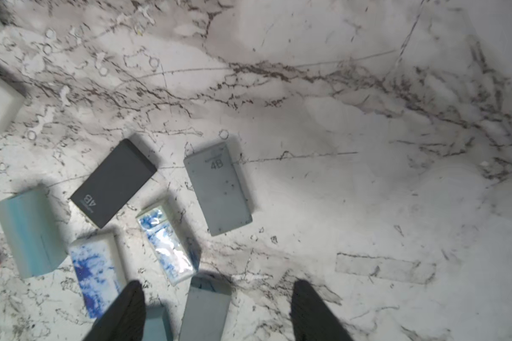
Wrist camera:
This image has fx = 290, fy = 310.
What distance separates the black eraser @ (x=124, y=170) from the camera in meters?
0.158 m.
Please check if the black eraser @ (x=124, y=170)'s width goes beyond 0.05 m.
No.
What is the maximum extent of the black eraser @ (x=124, y=170) in meters?
0.046 m.
